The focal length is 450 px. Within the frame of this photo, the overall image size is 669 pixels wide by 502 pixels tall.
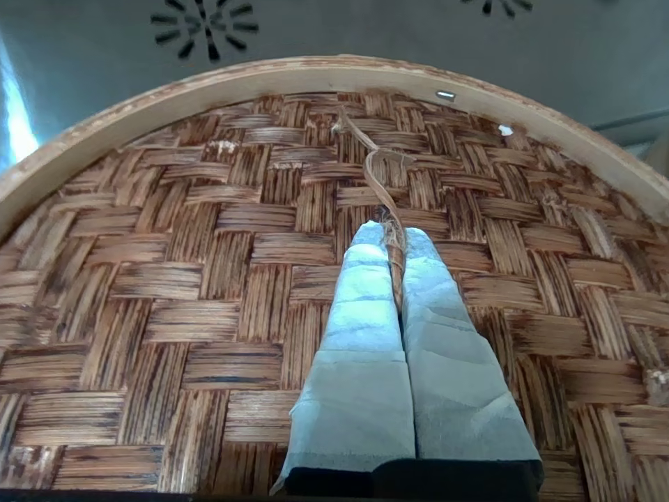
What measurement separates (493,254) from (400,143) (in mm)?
62

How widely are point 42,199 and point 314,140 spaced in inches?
3.95

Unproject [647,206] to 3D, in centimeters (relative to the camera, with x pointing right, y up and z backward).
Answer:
(12.2, 1.8, -17.1)

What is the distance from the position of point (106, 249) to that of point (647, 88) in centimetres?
45.9

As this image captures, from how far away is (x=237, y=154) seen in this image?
0.178m

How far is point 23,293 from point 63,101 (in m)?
0.264

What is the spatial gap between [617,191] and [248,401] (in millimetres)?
161

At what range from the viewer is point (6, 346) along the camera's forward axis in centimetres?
13.0

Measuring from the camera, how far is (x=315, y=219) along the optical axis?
160mm

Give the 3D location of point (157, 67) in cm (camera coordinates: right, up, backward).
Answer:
(-14.2, 14.7, -36.9)

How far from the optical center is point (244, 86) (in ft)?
0.636

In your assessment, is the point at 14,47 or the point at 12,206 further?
the point at 14,47

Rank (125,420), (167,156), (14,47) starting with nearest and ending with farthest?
(125,420) → (167,156) → (14,47)

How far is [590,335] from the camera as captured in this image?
13.7 centimetres

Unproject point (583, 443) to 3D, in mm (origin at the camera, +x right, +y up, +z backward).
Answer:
(67, -52, -118)

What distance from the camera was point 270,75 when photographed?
0.641 ft

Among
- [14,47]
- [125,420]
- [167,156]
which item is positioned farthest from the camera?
[14,47]

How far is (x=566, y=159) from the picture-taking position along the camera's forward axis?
0.186 m

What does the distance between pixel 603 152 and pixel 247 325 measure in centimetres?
15.5

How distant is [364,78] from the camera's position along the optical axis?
0.203m

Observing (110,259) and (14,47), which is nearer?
(110,259)

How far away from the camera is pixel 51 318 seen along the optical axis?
13.6 cm

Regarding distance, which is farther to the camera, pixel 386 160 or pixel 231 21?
pixel 231 21
